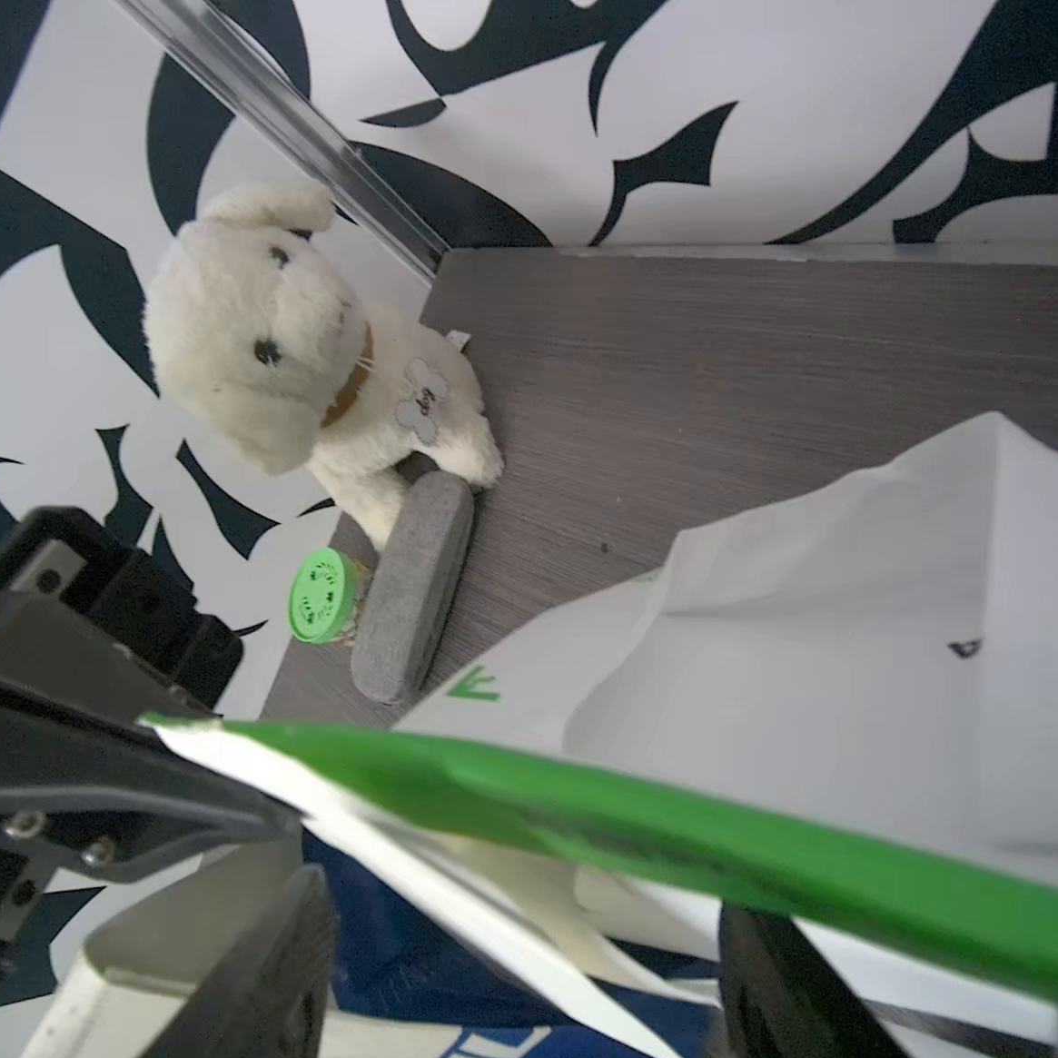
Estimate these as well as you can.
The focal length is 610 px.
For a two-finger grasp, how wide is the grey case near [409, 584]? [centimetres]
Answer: 6.1 cm.
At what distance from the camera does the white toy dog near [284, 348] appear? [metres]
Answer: 0.328 m.
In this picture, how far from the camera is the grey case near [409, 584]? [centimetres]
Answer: 41.9 cm.
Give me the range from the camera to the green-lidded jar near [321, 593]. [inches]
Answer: 17.9 in.
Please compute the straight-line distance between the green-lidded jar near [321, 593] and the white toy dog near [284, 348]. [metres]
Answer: 0.184 m.
